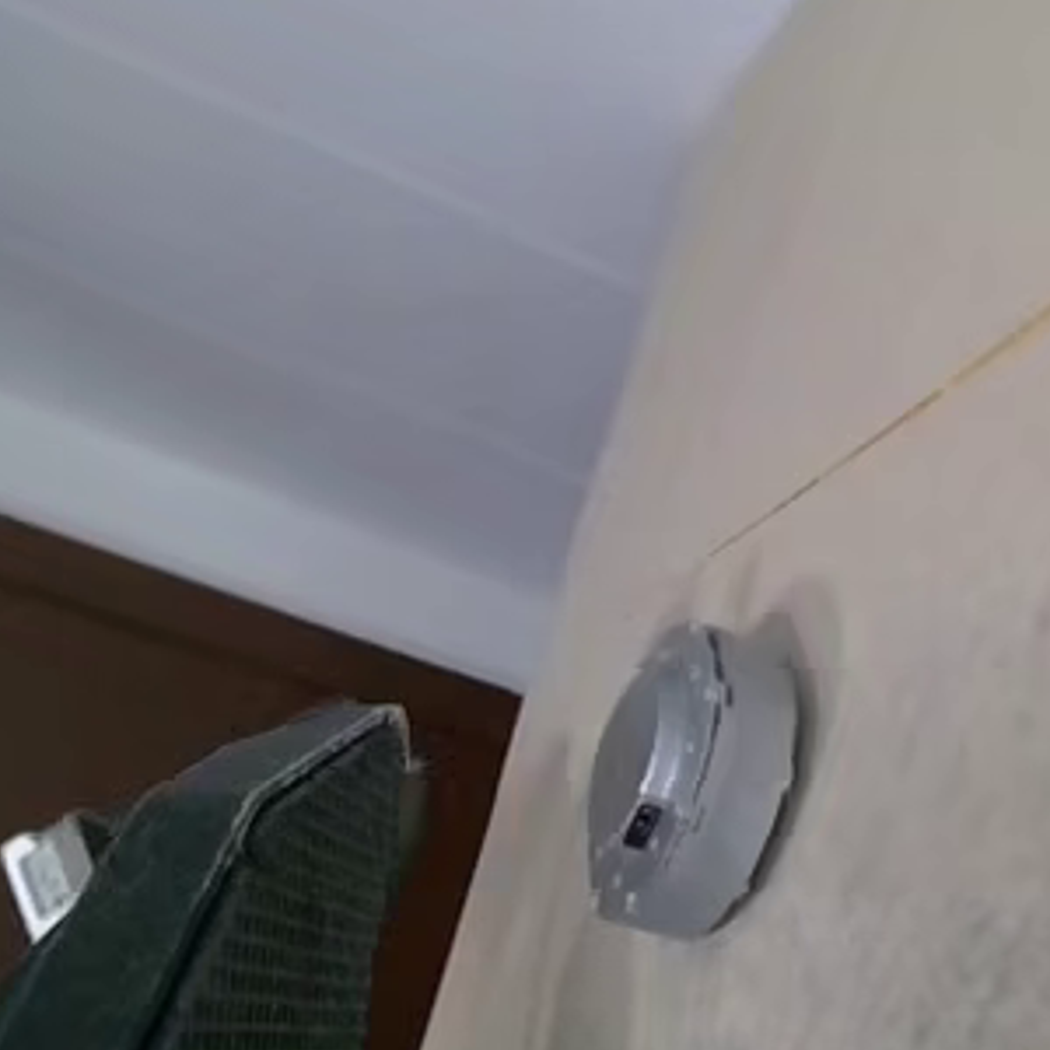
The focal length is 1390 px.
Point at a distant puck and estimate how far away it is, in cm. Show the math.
Location: (694, 782)
Opposite edges: (654, 931), (729, 632)
Apparent size = √((729 − 654)² + (931 − 632)²) = 308 px
Actual size ≈ 8.8 cm
Distance = focal length × actual size / apparent size = 1390 × 8.8 / 308 = 39.7 cm
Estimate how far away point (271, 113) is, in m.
1.017
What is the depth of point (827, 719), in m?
0.382
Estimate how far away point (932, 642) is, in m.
0.335
